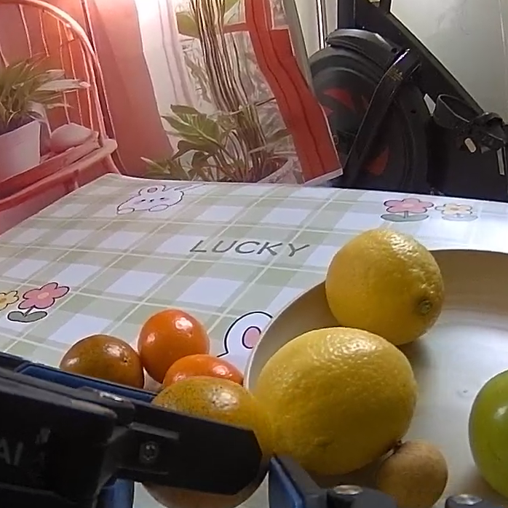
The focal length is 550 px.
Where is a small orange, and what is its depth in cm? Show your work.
Position in the image: (173, 334)
Edge pixels: (141, 358), (198, 321)
Apparent span = √((198 − 141)² + (358 − 321)²) = 68 px
Actual span ≈ 3.4 cm
Depth = focal length × actual span / apparent span = 550 × 3.4 / 68 = 27.5 cm
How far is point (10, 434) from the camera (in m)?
0.07
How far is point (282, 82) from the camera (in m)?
1.13
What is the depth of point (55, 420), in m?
0.07
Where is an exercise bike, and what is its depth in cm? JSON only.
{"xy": [408, 127], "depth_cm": 104.6}
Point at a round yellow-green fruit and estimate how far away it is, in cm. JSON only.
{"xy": [339, 390], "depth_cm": 17.5}
